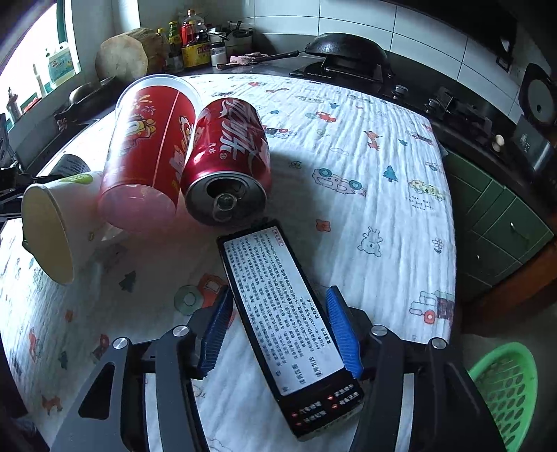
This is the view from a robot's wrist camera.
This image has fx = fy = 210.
[request] Guess how far the point at [186, 363] is from the lens. (in millimetres) Format: JSON
[reply] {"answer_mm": 61}
[request] Which has the larger distance to the camera, the point at [342, 193] or the point at [410, 347]? Format: JSON
[reply] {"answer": "point at [342, 193]"}
[request] Which has the lower depth value, the point at [218, 216] or the point at [336, 82]? Format: JSON
[reply] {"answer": "point at [218, 216]"}
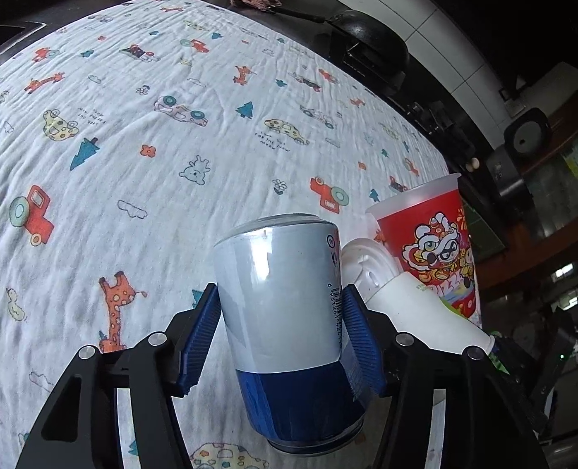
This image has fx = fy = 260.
[request] Guess how far the point at [81, 224] is from the lens. (in millimetres) Format: JSON
[reply] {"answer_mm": 119}
[request] Which has the larger distance to the camera, the point at [481, 150] or the point at [405, 180]? Format: JSON
[reply] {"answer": "point at [481, 150]"}
[request] Which has the lower depth value, the point at [470, 210] or the point at [298, 439]? Format: JSON
[reply] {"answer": "point at [298, 439]"}
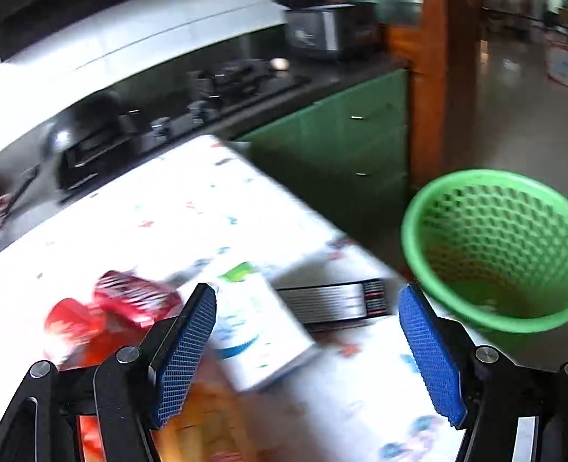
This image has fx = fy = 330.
[request] Guess how far the point at [546, 201] is from the lens. (in millimetres) Format: JSON
[reply] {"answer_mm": 372}
[request] Which has the larger distance to the camera, the point at [346, 176] or the point at [479, 136]? Format: JSON
[reply] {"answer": "point at [479, 136]"}
[request] Which has the lower depth value, the point at [108, 170] or the point at [386, 48]? Format: JSON
[reply] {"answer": "point at [108, 170]"}
